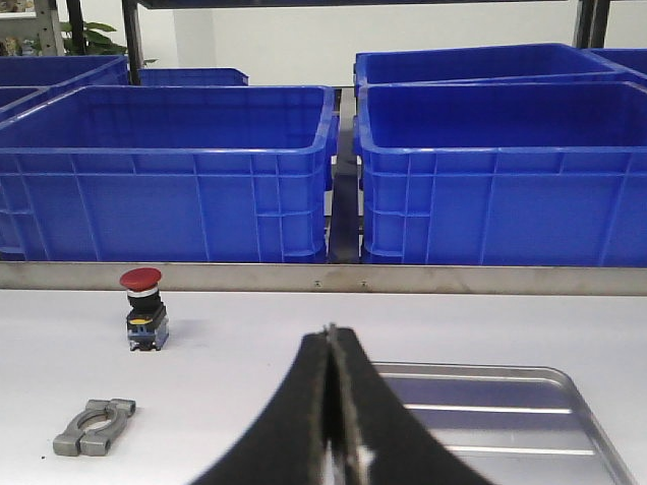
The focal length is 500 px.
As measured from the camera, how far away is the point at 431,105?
31.57 inches

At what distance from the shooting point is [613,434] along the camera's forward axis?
38.8cm

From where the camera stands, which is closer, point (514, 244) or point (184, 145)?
point (514, 244)

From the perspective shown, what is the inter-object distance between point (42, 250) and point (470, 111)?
65.0 cm

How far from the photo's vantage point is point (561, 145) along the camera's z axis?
81.7cm

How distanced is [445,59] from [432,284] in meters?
0.645

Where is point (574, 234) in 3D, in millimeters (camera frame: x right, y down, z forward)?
(283, -9, 572)

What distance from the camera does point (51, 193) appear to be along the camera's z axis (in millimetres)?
585

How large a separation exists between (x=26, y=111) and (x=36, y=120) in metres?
0.016

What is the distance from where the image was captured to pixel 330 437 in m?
0.095

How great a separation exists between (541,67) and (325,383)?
3.747 feet

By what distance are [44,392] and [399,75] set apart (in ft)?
2.937

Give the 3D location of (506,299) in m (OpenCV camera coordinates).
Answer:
(0.211, 0.066, 0.585)

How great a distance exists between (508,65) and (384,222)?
26.52 inches

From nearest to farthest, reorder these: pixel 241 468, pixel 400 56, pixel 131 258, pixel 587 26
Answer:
pixel 241 468 < pixel 131 258 < pixel 400 56 < pixel 587 26

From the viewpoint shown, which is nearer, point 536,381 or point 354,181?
point 536,381

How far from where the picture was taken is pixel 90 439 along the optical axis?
1.221 ft

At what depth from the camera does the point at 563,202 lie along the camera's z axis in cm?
55.3

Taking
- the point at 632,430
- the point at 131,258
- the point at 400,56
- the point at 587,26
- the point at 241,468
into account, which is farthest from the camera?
the point at 587,26

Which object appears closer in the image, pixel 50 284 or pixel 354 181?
pixel 50 284

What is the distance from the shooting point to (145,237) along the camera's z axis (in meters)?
0.609

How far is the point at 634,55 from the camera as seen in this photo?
103.0cm

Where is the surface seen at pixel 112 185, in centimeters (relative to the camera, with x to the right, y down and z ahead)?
(-24.2, -6.5, 57.5)
